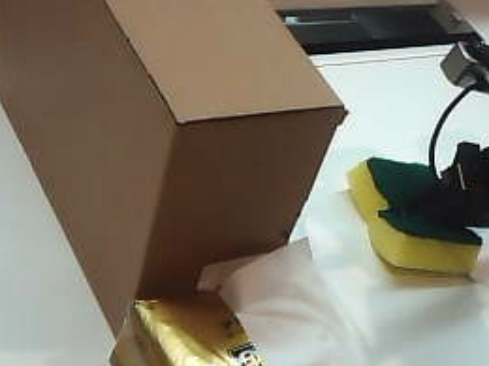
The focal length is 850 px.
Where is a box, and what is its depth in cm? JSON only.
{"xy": [172, 115], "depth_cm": 36.8}
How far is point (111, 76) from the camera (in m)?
0.414
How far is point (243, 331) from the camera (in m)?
0.443
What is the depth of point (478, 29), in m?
0.918
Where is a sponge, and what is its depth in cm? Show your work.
Pixel: (407, 239)
Endpoints: (366, 160), (447, 273)
Apparent span = sqrt((447 - 366)**2 + (273 - 160)**2) = 139 px
Physical span ~ 10.2 cm
Distance from the camera = focal length * physical span / apparent span = 850 * 10.2 / 139 = 62.4 cm
